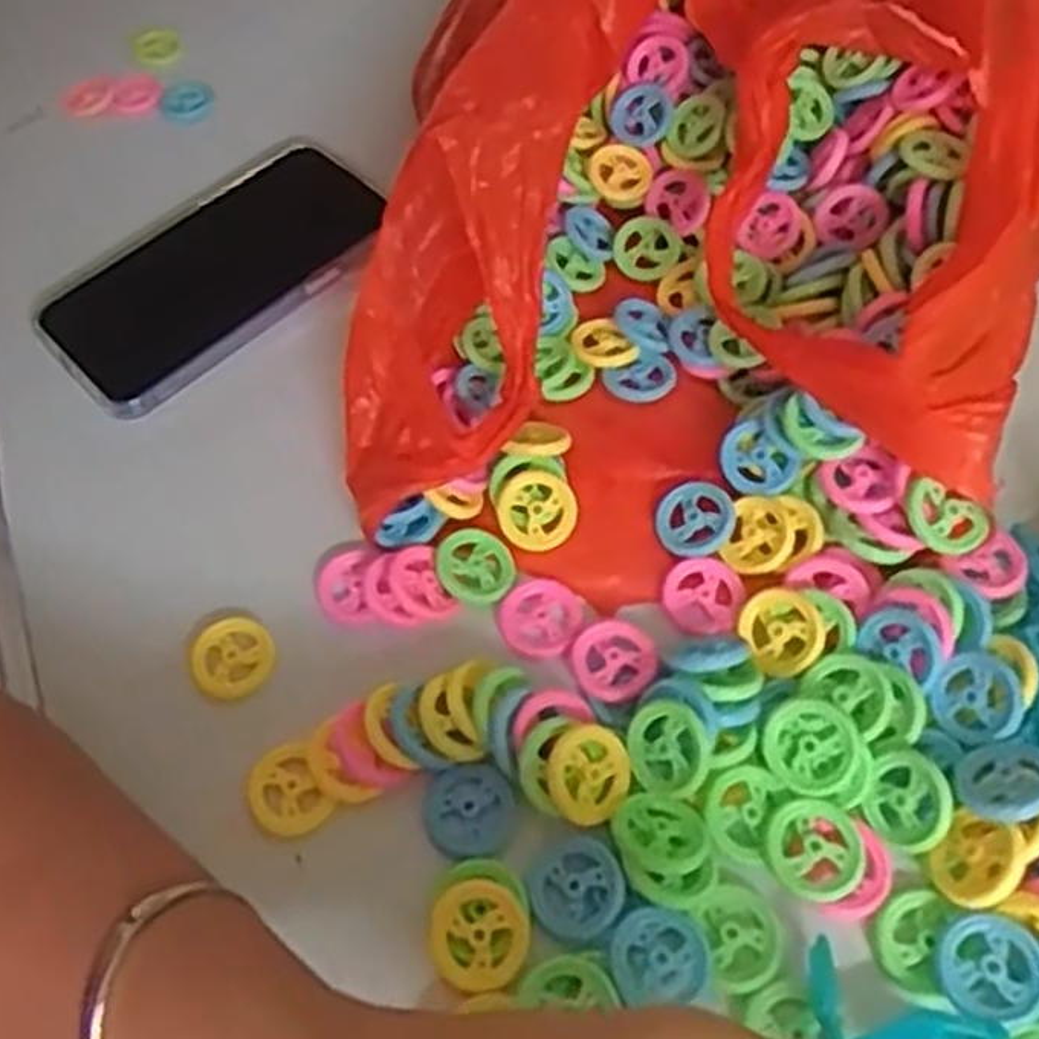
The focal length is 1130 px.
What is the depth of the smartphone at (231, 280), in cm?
51.9
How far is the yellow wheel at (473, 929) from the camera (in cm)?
34.0
